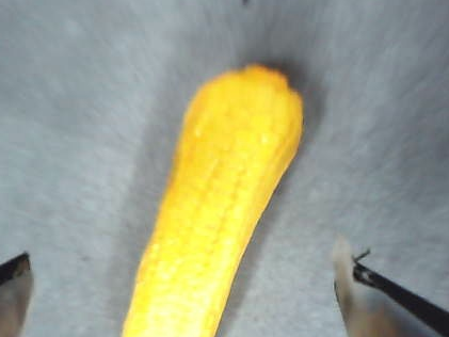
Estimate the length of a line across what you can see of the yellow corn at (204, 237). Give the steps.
True size ≈ 3.3 cm
Edges: (157, 216), (241, 254)
Apparent size = sqrt((241 - 157)^2 + (254 - 216)^2) = 92 px
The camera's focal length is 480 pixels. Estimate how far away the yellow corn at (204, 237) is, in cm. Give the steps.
Distance = focal length * true size / apparent size = 480 * 3.3 / 92 = 17.2 cm
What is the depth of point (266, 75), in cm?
16.3
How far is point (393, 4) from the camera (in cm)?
18.2
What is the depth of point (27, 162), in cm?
21.0
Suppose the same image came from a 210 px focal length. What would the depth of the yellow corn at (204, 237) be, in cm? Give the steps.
Distance = focal length * true size / apparent size = 210 * 3.3 / 92 = 7.5 cm
